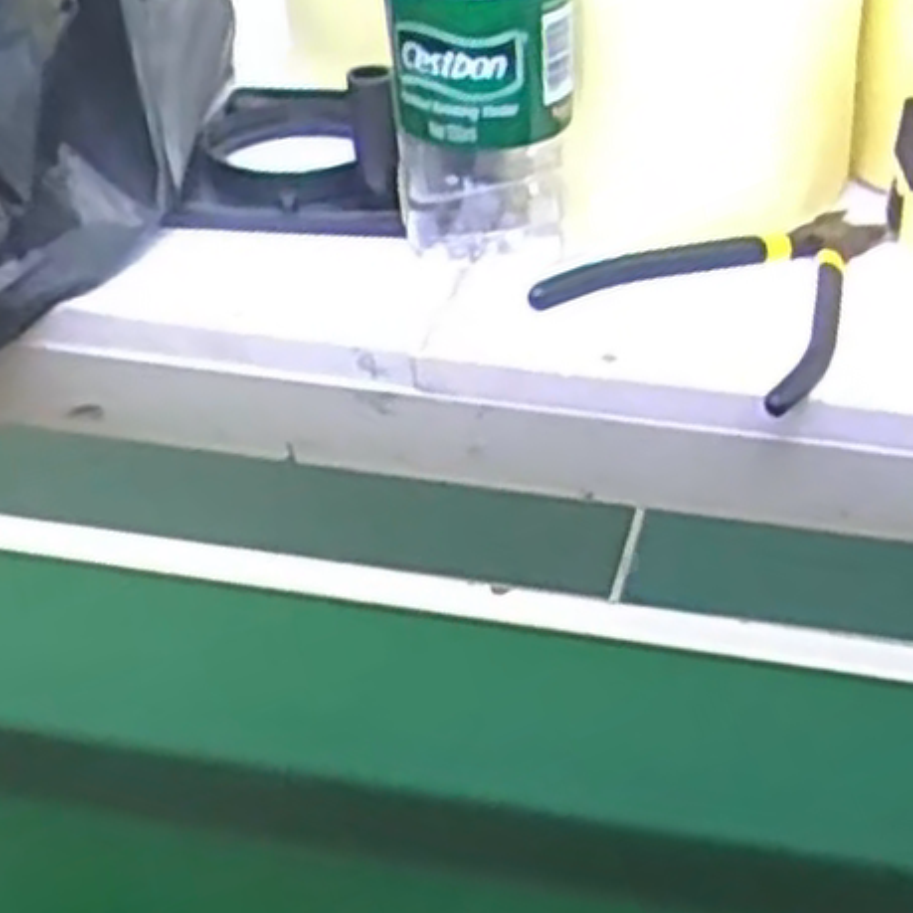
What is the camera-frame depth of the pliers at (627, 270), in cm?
55.3
